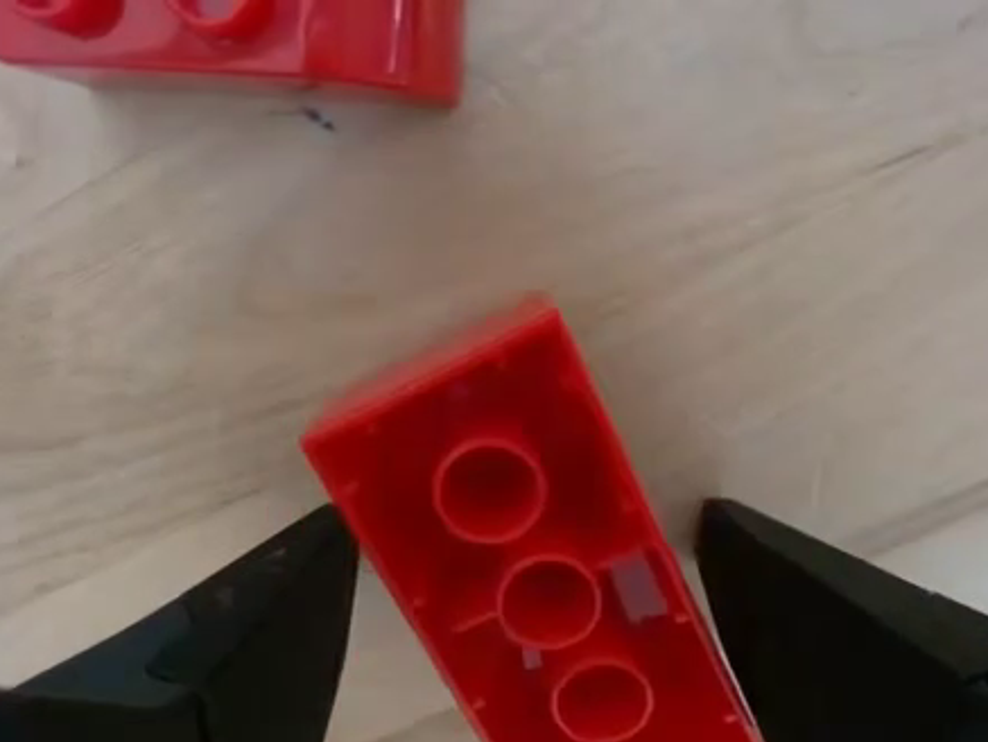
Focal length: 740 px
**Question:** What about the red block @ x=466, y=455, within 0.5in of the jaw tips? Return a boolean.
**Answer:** False

